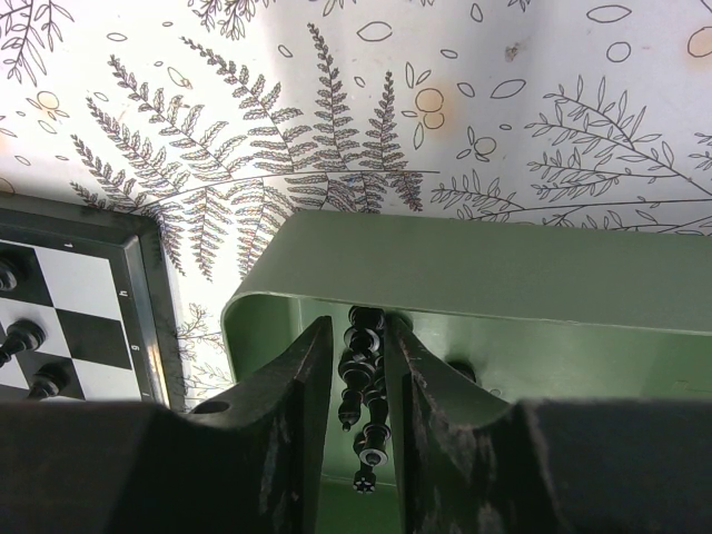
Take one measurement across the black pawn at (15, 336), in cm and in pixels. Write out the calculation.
True size ~ 1.3 cm
Edge pixels: (10, 325), (23, 351)
Size in the image = sqrt((23 - 10)**2 + (351 - 325)**2) = 29 px
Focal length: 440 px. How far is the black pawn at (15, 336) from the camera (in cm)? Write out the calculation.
Depth = focal length * true size / size in the image = 440 * 1.3 / 29 = 19.7 cm
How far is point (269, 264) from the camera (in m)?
0.130
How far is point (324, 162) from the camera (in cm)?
15.8
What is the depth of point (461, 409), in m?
0.073
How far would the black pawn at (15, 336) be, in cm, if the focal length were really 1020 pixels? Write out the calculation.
Depth = focal length * true size / size in the image = 1020 * 1.3 / 29 = 45.7 cm
